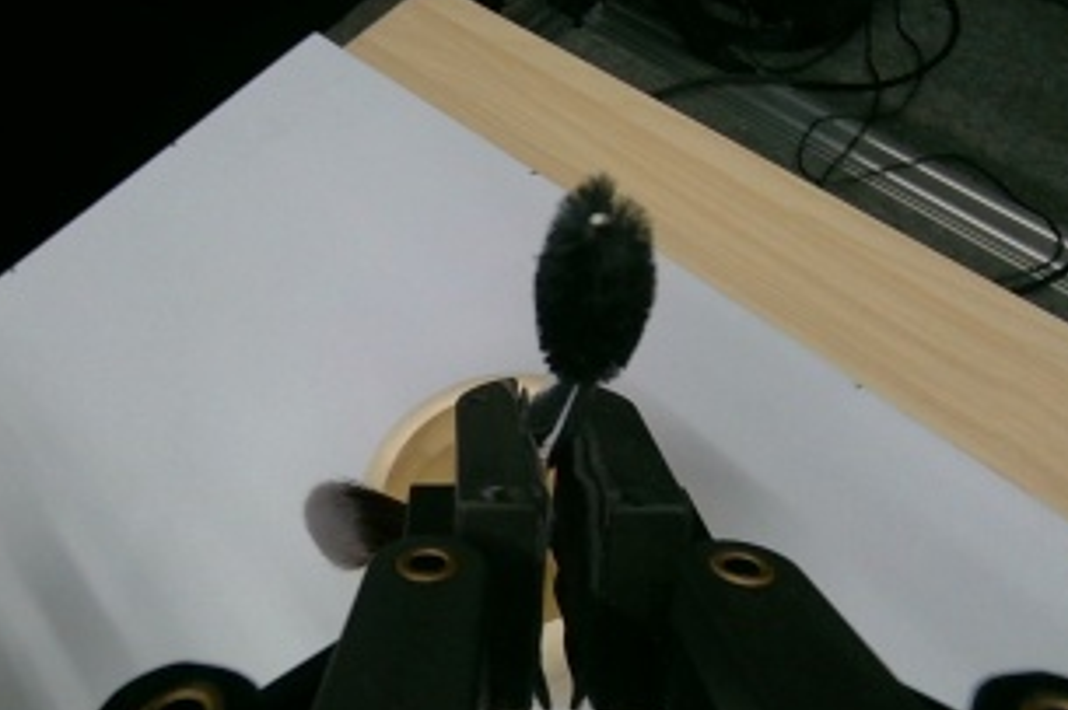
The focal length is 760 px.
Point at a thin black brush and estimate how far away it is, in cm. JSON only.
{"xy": [355, 515], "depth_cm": 21.6}
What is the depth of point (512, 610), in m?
0.079
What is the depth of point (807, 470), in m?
0.324
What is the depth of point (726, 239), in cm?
41.3
